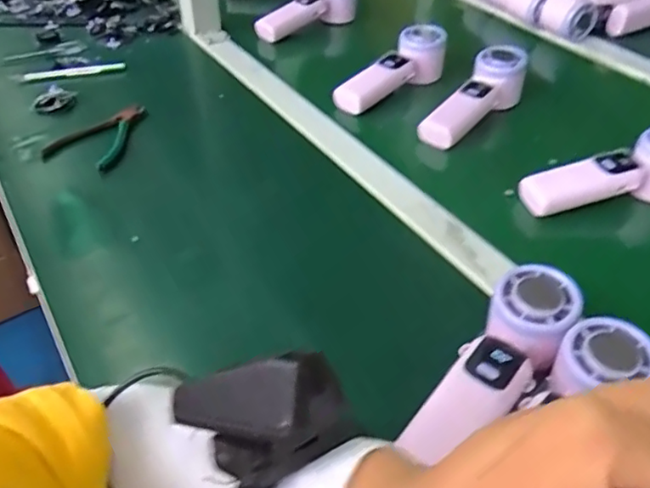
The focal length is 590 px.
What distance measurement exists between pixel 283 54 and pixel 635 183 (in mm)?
539

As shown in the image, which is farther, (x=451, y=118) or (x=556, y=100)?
(x=556, y=100)

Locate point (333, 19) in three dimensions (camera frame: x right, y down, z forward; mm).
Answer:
(13, -334, 869)

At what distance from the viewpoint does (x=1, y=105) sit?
688mm

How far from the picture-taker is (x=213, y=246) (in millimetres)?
536

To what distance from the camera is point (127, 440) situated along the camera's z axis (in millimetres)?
265

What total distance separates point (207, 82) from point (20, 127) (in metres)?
0.217

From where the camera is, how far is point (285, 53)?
0.885m

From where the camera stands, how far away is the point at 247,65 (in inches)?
29.11

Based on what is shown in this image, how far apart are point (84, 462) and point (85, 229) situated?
32.5 cm

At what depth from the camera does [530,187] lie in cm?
54.8

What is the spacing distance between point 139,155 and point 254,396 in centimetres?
46.5

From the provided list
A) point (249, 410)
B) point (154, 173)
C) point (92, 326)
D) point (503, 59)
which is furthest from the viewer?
point (503, 59)

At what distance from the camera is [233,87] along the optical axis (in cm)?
70.3

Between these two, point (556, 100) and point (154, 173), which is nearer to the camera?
point (154, 173)

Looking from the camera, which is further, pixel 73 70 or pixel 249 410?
pixel 73 70

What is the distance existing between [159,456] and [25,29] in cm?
80.8

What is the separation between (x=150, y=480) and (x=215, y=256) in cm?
30.3

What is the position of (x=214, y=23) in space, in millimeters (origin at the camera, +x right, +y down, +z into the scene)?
(-167, -334, 888)

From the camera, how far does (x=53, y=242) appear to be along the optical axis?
521mm

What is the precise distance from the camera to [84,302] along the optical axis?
0.498 metres

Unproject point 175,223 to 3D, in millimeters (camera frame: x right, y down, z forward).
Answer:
(-136, -19, 532)

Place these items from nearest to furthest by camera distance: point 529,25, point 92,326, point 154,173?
point 92,326 < point 154,173 < point 529,25
